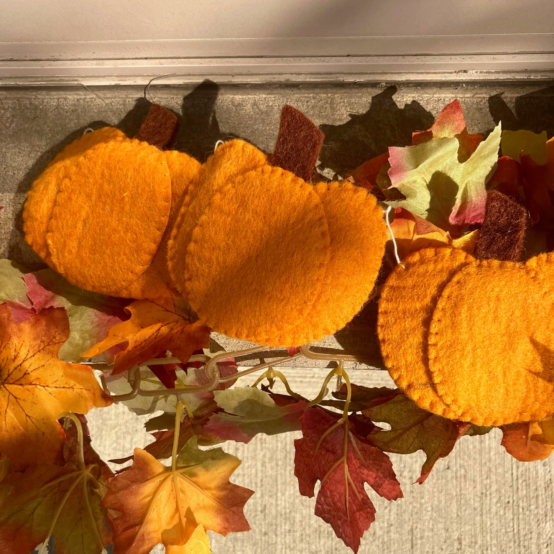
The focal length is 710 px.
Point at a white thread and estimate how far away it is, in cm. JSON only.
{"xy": [393, 237], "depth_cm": 41.0}
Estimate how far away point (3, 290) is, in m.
0.468
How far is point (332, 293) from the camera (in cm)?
39.4
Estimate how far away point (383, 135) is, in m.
0.484
